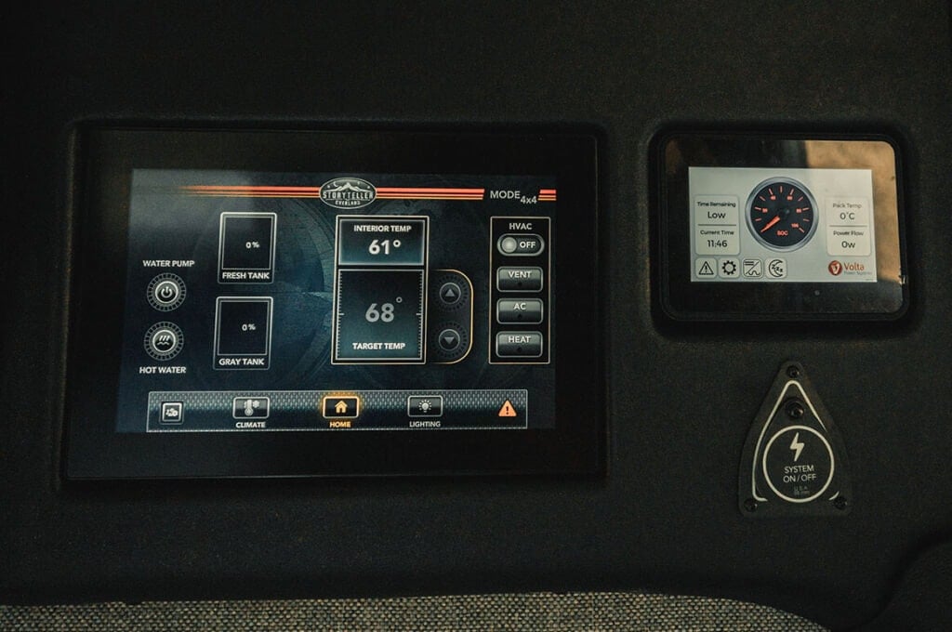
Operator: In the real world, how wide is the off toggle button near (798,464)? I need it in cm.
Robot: Around 3.9 cm across.
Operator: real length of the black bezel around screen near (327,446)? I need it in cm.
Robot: Roughly 26.6 cm at its longest.
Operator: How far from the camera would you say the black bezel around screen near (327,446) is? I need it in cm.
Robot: 53.3 cm or so.
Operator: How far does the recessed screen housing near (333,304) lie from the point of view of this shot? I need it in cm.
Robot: The recessed screen housing near (333,304) sits about 53.5 cm away.
